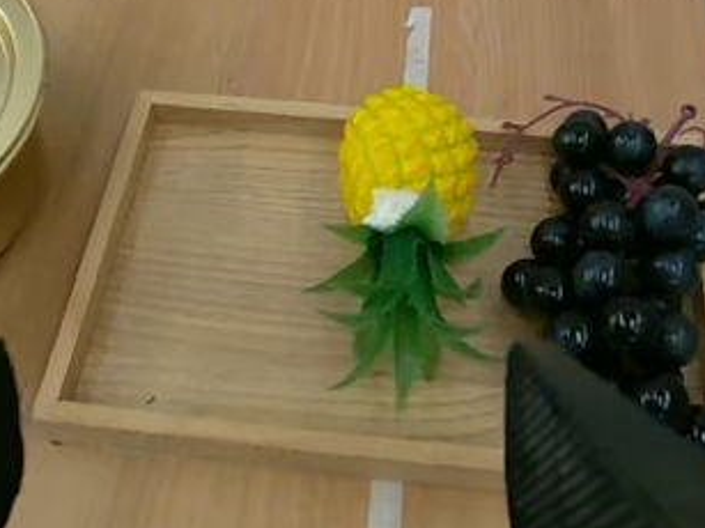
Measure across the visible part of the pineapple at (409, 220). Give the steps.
True size ≈ 11.9 cm
Opposite edges: (396, 391), (419, 91)
Size in the image = √((419 − 396)² + (391 − 91)²) = 301 px
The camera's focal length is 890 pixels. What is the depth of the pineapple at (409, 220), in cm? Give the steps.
Distance from the camera = focal length × true size / size in the image = 890 × 11.9 / 301 = 35.2 cm
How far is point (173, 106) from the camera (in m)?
0.42
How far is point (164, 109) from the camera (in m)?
0.42
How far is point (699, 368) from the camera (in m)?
0.35
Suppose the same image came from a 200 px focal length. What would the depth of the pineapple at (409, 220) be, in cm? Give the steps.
Distance from the camera = focal length × true size / size in the image = 200 × 11.9 / 301 = 7.9 cm
